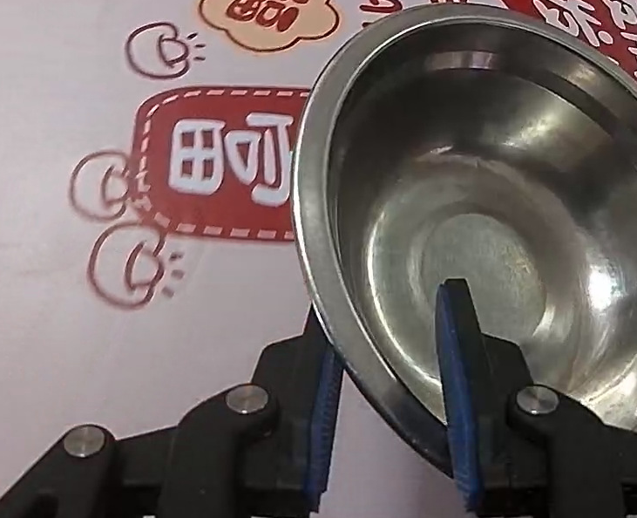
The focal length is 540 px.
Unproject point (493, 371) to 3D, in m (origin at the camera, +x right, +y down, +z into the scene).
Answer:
(0.030, 0.020, 0.090)

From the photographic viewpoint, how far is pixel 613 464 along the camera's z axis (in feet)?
0.208

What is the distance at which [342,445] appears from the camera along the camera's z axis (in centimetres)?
23.7

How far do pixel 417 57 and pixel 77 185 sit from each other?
18.8cm

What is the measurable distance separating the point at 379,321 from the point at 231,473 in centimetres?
8.8

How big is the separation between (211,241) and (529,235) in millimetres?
150

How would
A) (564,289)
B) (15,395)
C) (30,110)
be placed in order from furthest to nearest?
(30,110) → (15,395) → (564,289)

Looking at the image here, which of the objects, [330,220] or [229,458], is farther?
[330,220]

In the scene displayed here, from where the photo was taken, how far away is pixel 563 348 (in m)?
0.167

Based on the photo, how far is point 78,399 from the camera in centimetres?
22.0

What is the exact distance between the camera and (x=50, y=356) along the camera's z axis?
22.3 centimetres

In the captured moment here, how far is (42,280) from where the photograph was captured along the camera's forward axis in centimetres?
23.4

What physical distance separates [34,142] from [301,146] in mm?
209

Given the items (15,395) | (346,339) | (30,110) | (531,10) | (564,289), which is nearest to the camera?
(346,339)

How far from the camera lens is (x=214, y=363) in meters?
0.239

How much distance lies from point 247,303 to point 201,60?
0.478 feet

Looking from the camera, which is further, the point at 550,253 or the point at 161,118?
the point at 161,118

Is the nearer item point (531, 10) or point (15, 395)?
point (15, 395)

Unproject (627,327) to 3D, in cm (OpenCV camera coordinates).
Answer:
(10.3, 2.7, 16.0)

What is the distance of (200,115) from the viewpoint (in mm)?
282

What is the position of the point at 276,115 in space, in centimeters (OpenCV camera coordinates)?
(-2.4, -7.9, 29.1)

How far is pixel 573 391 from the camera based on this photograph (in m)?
0.157

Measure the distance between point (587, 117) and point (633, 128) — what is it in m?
0.018
